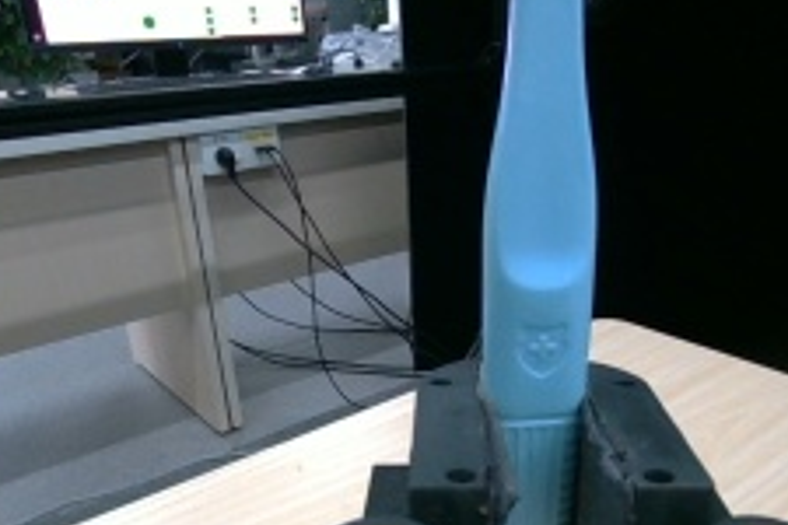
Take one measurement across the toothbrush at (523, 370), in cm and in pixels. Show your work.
Physical size ≈ 1.2 cm
Edges: (481, 369), (586, 372)
Apparent size = √((586 − 481)² + (372 − 369)²) = 105 px
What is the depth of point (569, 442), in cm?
9.0
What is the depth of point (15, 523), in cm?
144.5
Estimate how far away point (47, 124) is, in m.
0.883
